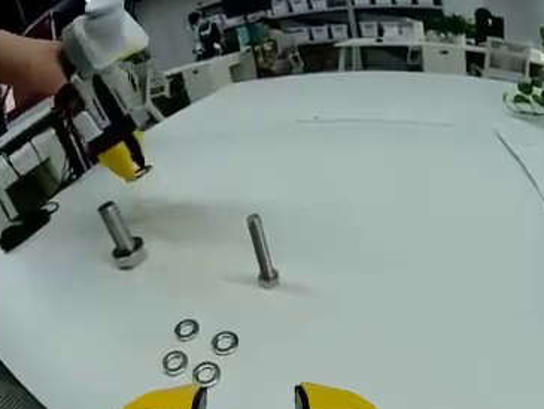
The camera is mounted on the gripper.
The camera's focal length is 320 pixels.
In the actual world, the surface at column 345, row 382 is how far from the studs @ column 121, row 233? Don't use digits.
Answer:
Twenty-four centimetres
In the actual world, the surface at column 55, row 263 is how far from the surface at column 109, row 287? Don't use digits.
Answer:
Thirteen centimetres
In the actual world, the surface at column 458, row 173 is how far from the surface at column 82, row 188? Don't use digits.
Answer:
Sixty-four centimetres
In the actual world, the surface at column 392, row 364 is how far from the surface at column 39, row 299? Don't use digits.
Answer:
Thirty-six centimetres
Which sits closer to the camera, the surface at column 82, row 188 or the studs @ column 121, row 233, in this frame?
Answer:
The studs @ column 121, row 233
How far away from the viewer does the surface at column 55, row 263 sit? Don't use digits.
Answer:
Thirty-three centimetres
